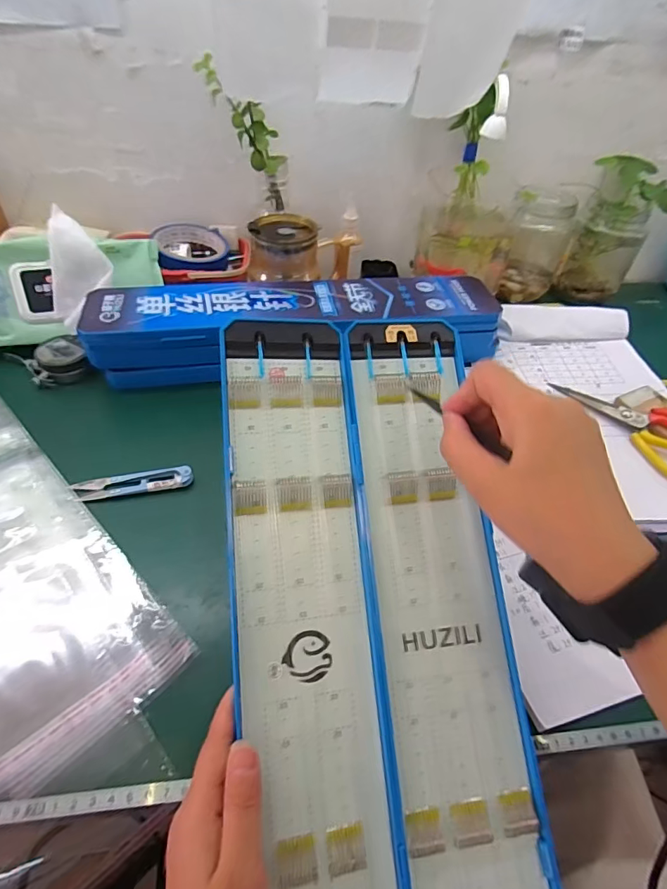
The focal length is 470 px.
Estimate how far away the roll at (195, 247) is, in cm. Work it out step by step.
Edge pixels: (156, 245), (230, 247)
Actual size: about 9.1 cm
Size in the image = sqrt((230 - 156)^2 + (247 - 245)^2) = 74 px
Depth = focal length * actual size / size in the image = 470 * 9.1 / 74 = 57.8 cm
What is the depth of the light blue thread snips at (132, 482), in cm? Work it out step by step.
Edge pixels: (74, 493), (194, 476)
Actual size: about 10.4 cm
Size in the image = sqrt((194 - 74)^2 + (493 - 476)^2) = 121 px
Depth = focal length * actual size / size in the image = 470 * 10.4 / 121 = 40.4 cm
